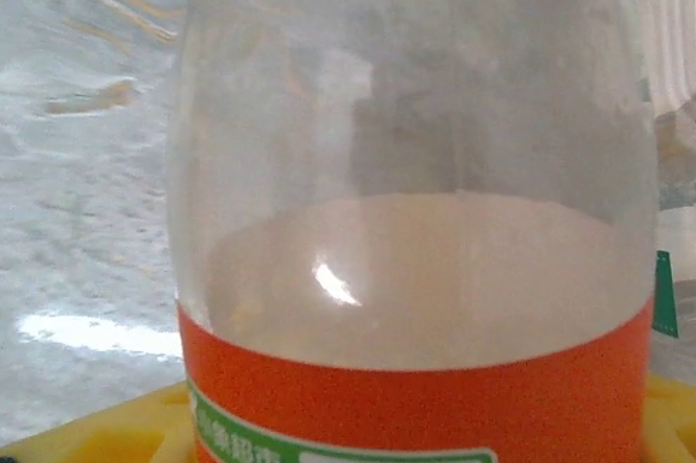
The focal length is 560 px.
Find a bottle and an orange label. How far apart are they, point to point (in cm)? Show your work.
Bottle: at (391, 214), depth ≈ 5.7 cm
Orange label: at (520, 442), depth ≈ 5.0 cm
Gap in the image plane ≈ 2.4 cm
Depth gap = 5.7 − 5.0 = 0.7 cm
Total distance = √(gap in the image plane² + depth gap²) = √(2.4² + 0.7²) = 2.5 cm
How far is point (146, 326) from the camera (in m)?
0.150
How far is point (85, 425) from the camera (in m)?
0.072
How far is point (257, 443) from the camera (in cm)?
5.2
